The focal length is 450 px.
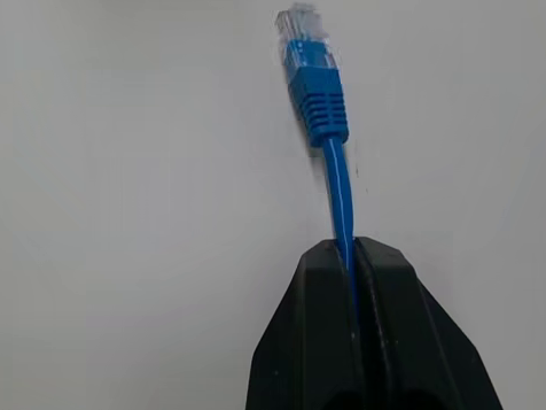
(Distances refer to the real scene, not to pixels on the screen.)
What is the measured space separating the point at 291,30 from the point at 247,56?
1.7 cm

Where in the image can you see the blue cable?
(328, 155)

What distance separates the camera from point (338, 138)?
0.118 meters

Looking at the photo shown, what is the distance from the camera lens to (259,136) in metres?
0.126

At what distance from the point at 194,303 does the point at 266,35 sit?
8.4 cm

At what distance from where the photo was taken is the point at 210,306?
0.349ft

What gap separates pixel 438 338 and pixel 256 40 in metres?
0.106

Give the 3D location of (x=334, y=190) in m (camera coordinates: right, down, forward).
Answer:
(0.016, -0.004, 0.115)

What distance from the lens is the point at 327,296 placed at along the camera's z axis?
7.1 centimetres

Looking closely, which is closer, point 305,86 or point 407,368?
point 407,368

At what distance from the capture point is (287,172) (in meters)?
0.122

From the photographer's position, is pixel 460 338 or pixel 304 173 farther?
pixel 304 173

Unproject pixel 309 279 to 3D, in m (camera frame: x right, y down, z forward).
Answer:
(0.006, 0.012, 0.075)

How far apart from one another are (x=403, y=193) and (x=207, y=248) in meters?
0.055

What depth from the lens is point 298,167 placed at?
12.3cm

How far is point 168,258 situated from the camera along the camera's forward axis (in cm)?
11.1

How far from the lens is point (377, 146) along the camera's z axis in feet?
0.423

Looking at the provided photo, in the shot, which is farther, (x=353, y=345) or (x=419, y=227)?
(x=419, y=227)
